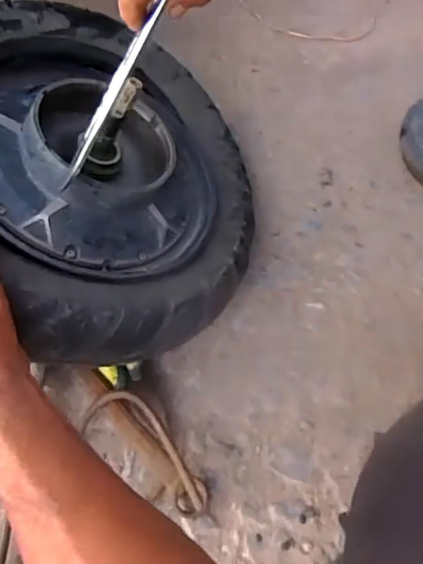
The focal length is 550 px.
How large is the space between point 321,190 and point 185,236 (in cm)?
22.6

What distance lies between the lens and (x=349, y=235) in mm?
649

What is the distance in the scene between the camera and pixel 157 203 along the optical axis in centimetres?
51.7

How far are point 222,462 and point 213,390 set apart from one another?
65 mm

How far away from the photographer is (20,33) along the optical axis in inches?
19.66

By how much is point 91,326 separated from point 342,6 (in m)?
0.64

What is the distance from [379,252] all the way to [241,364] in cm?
20.6

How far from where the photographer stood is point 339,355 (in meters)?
0.60

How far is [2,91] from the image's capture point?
1.600 ft

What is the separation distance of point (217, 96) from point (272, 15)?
161mm

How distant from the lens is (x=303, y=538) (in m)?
0.54

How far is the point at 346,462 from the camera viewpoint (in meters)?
0.56

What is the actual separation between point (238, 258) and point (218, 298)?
0.180 feet

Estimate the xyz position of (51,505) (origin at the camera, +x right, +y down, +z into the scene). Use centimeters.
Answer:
(-8.4, 11.1, 31.1)

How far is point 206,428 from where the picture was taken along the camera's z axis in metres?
0.58

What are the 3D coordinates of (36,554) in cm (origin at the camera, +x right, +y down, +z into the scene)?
(-8.9, 13.2, 30.6)

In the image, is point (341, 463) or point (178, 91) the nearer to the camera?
point (341, 463)

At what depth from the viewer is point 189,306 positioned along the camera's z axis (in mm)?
486

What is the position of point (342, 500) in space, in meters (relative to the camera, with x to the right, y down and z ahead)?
(0.118, 0.189, 0.551)
